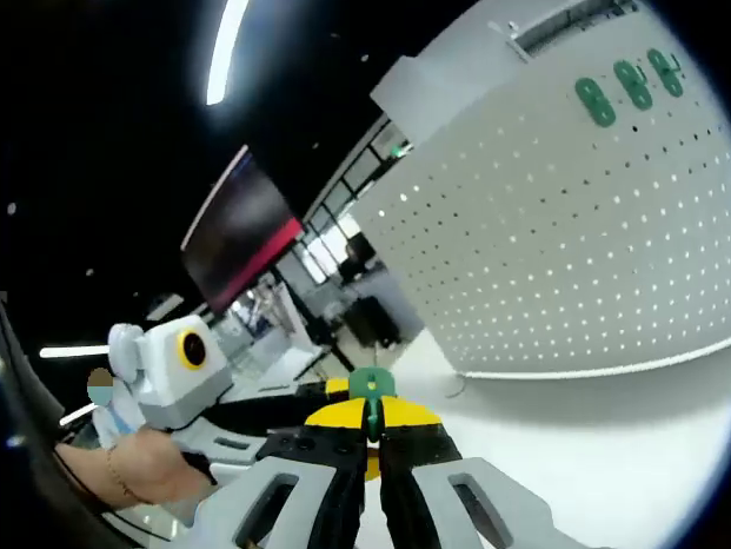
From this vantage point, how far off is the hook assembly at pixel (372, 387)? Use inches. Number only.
4.8

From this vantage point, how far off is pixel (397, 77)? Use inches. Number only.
87.3

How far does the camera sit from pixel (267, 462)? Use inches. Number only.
2.0

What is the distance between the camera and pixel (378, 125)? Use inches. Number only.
136.0

